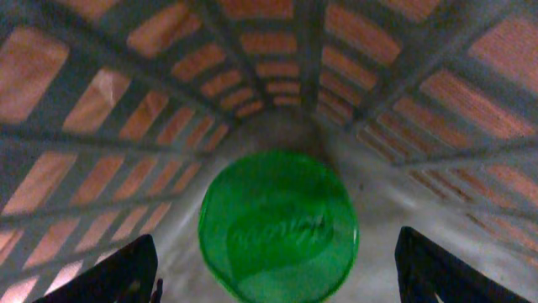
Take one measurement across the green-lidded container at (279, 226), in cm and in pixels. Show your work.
Actual size ~ 5.7 cm
Opposite edges: (198, 227), (357, 227)
Apparent size = 357 - 198 = 159 px
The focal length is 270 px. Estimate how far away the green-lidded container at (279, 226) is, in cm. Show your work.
Depth = focal length * actual size / apparent size = 270 * 5.7 / 159 = 9.7 cm
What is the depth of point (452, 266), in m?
0.062
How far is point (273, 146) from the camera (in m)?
0.205
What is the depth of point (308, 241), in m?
0.094
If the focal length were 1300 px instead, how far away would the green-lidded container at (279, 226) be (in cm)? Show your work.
Depth = focal length * actual size / apparent size = 1300 * 5.7 / 159 = 46.6 cm
